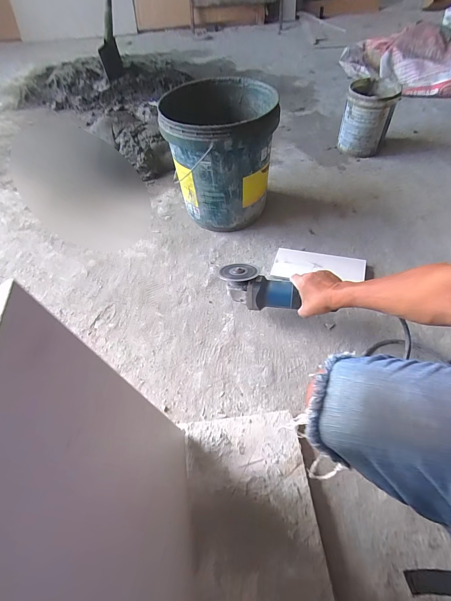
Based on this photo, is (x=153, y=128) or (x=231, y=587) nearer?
(x=231, y=587)

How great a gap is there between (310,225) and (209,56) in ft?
4.721

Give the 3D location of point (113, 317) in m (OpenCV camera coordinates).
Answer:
(-0.290, 0.044, 0.801)

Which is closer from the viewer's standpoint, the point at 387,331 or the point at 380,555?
the point at 380,555

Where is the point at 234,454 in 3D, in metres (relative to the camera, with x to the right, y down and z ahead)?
(0.017, 0.290, 0.583)

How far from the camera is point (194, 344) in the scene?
0.747 m

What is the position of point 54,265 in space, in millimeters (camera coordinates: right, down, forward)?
(-503, -104, 908)

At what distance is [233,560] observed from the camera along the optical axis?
49.1 cm

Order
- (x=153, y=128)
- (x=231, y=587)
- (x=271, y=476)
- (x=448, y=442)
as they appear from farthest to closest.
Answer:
(x=153, y=128) > (x=271, y=476) > (x=231, y=587) > (x=448, y=442)

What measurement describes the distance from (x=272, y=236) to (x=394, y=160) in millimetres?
562

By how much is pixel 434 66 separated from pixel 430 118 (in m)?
0.277

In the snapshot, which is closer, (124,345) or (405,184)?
(124,345)

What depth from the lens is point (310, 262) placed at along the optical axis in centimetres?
85.1

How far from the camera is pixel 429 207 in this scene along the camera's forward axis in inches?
37.61

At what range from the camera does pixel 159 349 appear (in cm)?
74.3

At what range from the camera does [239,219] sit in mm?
914

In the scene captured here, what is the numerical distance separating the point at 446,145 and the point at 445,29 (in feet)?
2.664

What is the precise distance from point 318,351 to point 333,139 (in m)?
0.896

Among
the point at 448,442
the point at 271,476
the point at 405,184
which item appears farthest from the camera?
the point at 405,184

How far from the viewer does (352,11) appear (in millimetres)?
1929

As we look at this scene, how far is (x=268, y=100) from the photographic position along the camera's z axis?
81.5cm

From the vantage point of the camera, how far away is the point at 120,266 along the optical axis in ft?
2.936

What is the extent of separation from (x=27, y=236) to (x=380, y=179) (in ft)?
3.784
